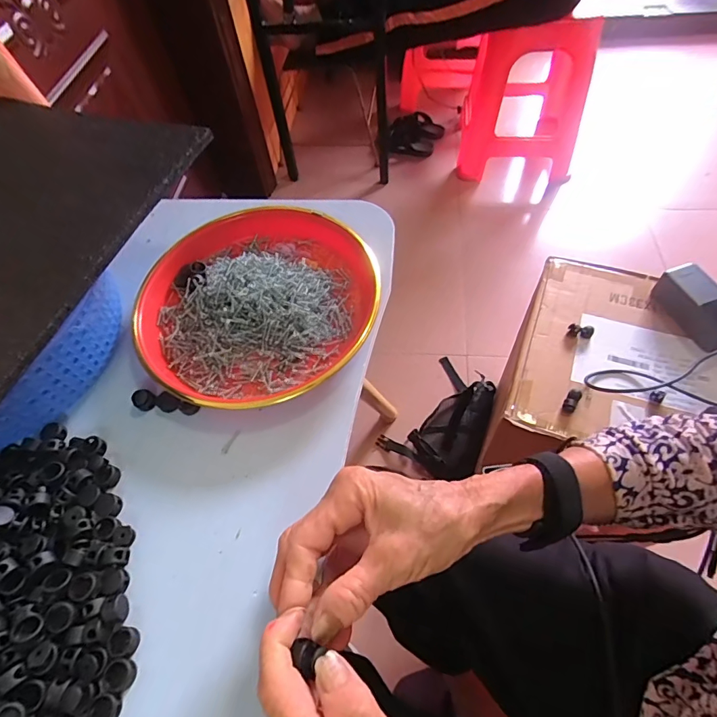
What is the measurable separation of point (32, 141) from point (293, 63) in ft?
5.059

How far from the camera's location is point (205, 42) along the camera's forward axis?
1217 mm

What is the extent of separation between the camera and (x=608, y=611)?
374 millimetres

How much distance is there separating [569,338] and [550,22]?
1129 millimetres

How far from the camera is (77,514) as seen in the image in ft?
1.037

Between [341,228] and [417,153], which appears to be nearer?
[341,228]

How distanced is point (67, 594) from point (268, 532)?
131 mm

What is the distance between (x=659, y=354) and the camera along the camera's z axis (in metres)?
0.639

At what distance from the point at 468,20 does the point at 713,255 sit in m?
1.121

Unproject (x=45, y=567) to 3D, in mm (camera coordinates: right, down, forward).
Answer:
(-212, 142, 292)

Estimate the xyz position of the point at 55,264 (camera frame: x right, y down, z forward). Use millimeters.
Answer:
(-215, -66, 305)

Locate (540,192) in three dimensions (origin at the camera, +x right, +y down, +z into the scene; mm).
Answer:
(787, -717, 1859)

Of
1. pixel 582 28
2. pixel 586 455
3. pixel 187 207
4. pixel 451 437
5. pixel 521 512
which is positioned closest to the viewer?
pixel 521 512

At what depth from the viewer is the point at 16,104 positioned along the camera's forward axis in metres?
0.430

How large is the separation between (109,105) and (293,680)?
4.091 feet

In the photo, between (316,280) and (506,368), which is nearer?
(316,280)

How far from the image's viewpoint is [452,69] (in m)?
1.807

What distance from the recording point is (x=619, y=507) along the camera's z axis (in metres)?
0.301

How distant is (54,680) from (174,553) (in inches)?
3.52

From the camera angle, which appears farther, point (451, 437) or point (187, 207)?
point (451, 437)

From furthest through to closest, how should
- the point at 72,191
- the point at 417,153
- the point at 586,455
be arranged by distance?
the point at 417,153 > the point at 72,191 > the point at 586,455

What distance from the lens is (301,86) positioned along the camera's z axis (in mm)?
1793

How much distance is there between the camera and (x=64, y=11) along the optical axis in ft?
2.866
